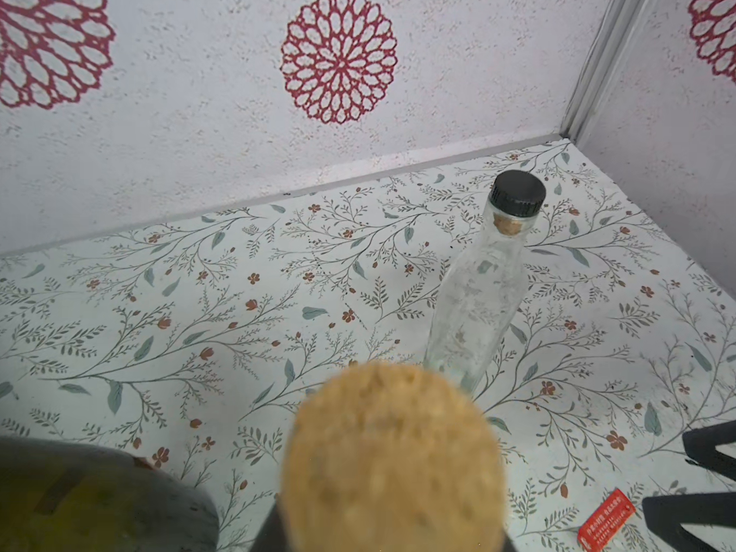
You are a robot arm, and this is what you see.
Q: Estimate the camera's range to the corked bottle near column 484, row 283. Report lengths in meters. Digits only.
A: 0.260
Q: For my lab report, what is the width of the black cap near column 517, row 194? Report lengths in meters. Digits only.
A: 0.030
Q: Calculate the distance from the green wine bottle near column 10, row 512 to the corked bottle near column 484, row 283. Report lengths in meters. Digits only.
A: 0.270
